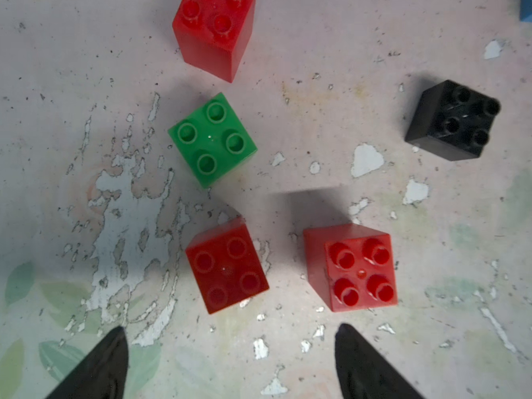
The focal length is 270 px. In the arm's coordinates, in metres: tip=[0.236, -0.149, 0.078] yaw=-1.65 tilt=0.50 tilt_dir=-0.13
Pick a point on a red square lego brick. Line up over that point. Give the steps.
Red square lego brick: at (222, 255)
Where the gripper would land: (229, 293)
Offset right in the picture: about -0.003 m
Offset up in the picture: about 0.016 m
Picture right, in the arm's axes = (cos(yaw), sin(yaw)) = (cos(-1.65), sin(-1.65)) = (-0.079, -0.997)
Picture up, in the arm's axes = (-sin(yaw), cos(yaw)) = (0.997, -0.079)
Move = offset right * picture right + offset up * picture up = -0.003 * (-0.079, -0.997) + 0.016 * (0.997, -0.079) = (0.016, 0.002) m
Target = tip + move = (0.236, -0.149) + (0.016, 0.002) = (0.252, -0.147) m
Distance to move = sqrt(0.016^2 + 0.002^2) = 0.016 m
Lined up before the move (within 0.02 m)? 0.016 < 0.02, so yes
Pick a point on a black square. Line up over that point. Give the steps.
Black square: at (455, 114)
Where the gripper would land: (229, 293)
Offset right in the picture: about 0.123 m
Offset up in the picture: about 0.082 m
Picture right, in the arm's axes = (cos(yaw), sin(yaw)) = (cos(-1.65), sin(-1.65)) = (-0.079, -0.997)
Picture up, in the arm's axes = (-sin(yaw), cos(yaw)) = (0.997, -0.079)
Move = offset right * picture right + offset up * picture up = 0.123 * (-0.079, -0.997) + 0.082 * (0.997, -0.079) = (0.072, -0.129) m
Target = tip + move = (0.236, -0.149) + (0.072, -0.129) = (0.308, -0.278) m
Distance to move = sqrt(0.072^2 + (-0.129)^2) = 0.148 m
Lined up before the move (within 0.02 m)? 0.148 >= 0.02, so no
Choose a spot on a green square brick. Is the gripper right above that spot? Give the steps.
Green square brick: at (212, 139)
Where the gripper would land: (229, 293)
Offset right in the picture: about -0.008 m
Offset up in the picture: about 0.068 m
Picture right, in the arm's axes = (cos(yaw), sin(yaw)) = (cos(-1.65), sin(-1.65)) = (-0.079, -0.997)
Picture up, in the arm's axes = (-sin(yaw), cos(yaw)) = (0.997, -0.079)
Move = offset right * picture right + offset up * picture up = -0.008 * (-0.079, -0.997) + 0.068 * (0.997, -0.079) = (0.068, 0.003) m
Target = tip + move = (0.236, -0.149) + (0.068, 0.003) = (0.304, -0.146) m
Distance to move = sqrt(0.068^2 + 0.003^2) = 0.068 m
Lined up (within 0.02 m)? 0.068 >= 0.02, so no
